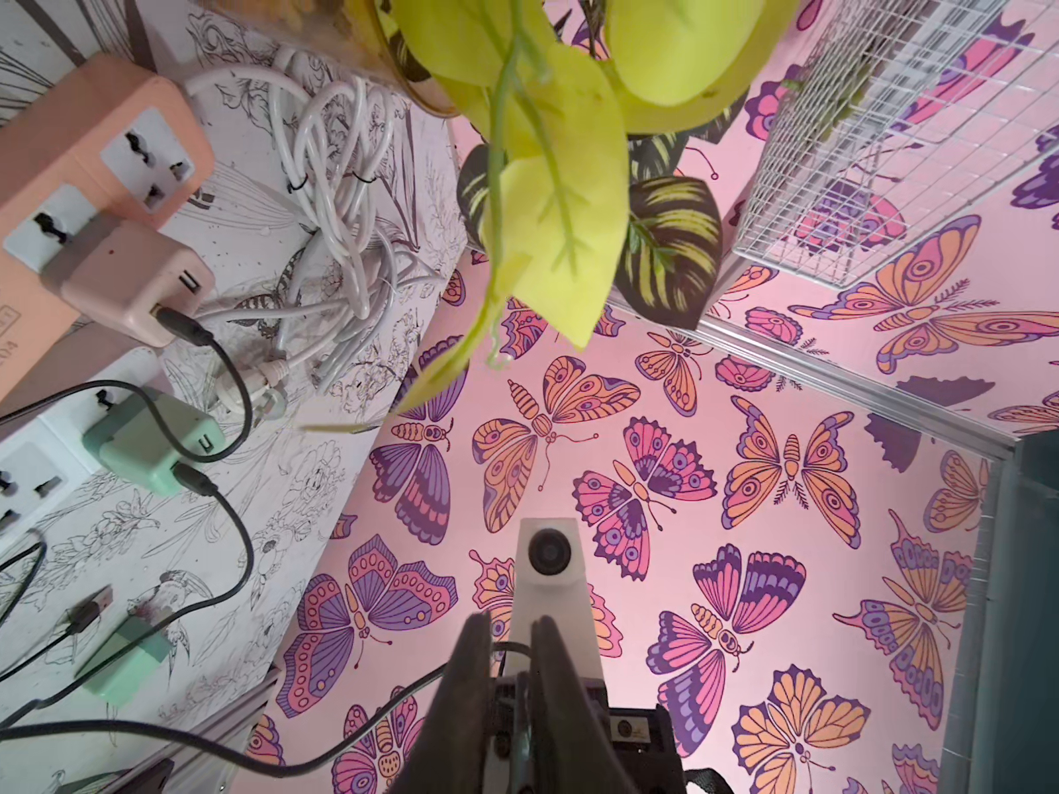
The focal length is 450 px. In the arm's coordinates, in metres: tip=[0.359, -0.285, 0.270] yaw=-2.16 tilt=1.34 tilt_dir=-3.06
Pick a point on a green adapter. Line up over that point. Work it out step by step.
Green adapter: pixel (149, 441)
Spot straight below the gripper: left of the picture
Offset right in the picture ≈ -0.015 m (measured in the arm's xy plane; from this camera angle, the point appears right of the landing spot)
Offset up in the picture ≈ -0.123 m
Picture right, in the arm's axes = (cos(yaw), sin(yaw)) = (cos(-2.16), sin(-2.16)) = (-0.556, -0.831)
Picture up, in the arm's axes = (-sin(yaw), cos(yaw)) = (0.831, -0.556)
Move = offset right × picture right + offset up × picture up = -0.015 × (-0.556, -0.831) + (-0.123) × (0.831, -0.556) = (-0.094, 0.081) m
Target = tip + move = (0.359, -0.285) + (-0.094, 0.081) = (0.265, -0.204) m
Length of the move = √((-0.094)² + 0.081²) = 0.124 m
Already lined up (within 0.02 m)? 0.124 ≥ 0.02, so no
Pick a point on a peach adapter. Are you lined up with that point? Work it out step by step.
Peach adapter: pixel (129, 283)
Spot straight below the gripper: left of the picture
Offset right in the picture ≈ 0.046 m
Offset up in the picture ≈ -0.065 m
Picture right, in the arm's axes = (cos(yaw), sin(yaw)) = (cos(-2.16), sin(-2.16)) = (-0.556, -0.831)
Picture up, in the arm's axes = (-sin(yaw), cos(yaw)) = (0.831, -0.556)
Move = offset right × picture right + offset up × picture up = 0.046 × (-0.556, -0.831) + (-0.065) × (0.831, -0.556) = (-0.080, -0.002) m
Target = tip + move = (0.359, -0.285) + (-0.080, -0.002) = (0.279, -0.287) m
Length of the move = √((-0.080)² + (-0.002)²) = 0.080 m
Lined up (within 0.02 m)? 0.080 ≥ 0.02, so no
